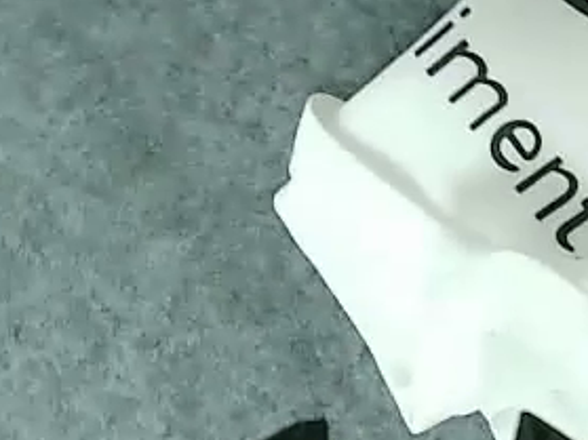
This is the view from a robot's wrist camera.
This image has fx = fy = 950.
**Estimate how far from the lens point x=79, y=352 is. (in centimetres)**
29.8 centimeters

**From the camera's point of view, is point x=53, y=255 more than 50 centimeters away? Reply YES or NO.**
NO

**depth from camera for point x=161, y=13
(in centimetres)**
28.1 centimeters

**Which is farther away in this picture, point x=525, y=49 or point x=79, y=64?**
point x=79, y=64

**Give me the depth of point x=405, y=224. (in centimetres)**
24.8 centimeters

